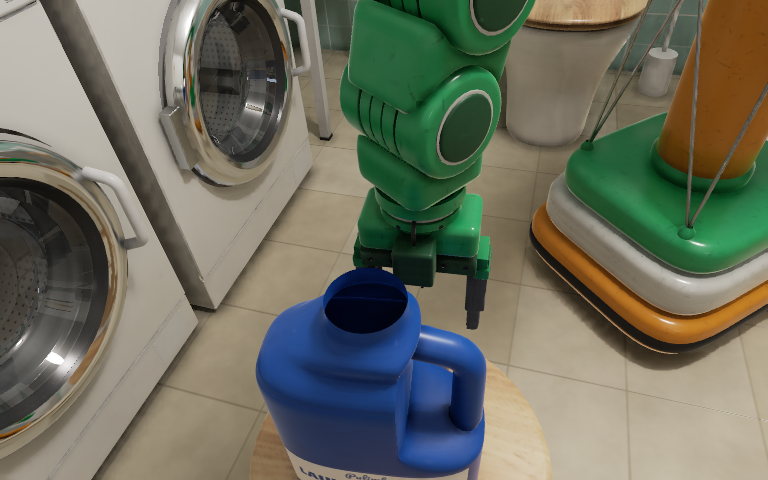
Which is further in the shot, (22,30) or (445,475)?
(22,30)

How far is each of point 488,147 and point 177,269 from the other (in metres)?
1.011

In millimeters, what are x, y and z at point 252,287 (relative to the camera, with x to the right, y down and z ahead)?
(-325, 117, 1276)

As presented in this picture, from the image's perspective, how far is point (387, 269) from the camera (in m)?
1.293

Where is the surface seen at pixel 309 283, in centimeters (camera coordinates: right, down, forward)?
(-18.4, 10.7, 127.4)

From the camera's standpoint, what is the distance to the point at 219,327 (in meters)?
1.191

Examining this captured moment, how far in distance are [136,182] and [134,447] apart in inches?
20.02

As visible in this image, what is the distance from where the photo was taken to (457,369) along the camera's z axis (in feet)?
1.096

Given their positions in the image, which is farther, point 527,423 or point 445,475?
point 527,423

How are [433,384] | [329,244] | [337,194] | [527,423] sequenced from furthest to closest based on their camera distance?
[337,194]
[329,244]
[527,423]
[433,384]

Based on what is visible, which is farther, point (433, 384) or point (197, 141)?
point (197, 141)

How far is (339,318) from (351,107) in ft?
0.539

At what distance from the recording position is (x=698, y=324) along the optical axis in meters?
0.962

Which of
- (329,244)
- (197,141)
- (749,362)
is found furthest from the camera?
(329,244)

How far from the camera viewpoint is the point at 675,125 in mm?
958

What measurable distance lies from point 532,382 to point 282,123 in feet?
2.731

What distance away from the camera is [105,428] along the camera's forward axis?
949 mm

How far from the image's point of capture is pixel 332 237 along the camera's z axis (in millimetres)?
1390

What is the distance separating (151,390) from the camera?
105.9 centimetres

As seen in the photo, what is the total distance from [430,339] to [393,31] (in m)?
0.186

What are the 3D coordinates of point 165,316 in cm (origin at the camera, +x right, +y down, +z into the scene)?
(-45.0, 15.7, 106.2)

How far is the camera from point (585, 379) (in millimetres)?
1041

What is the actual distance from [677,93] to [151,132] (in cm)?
95.4
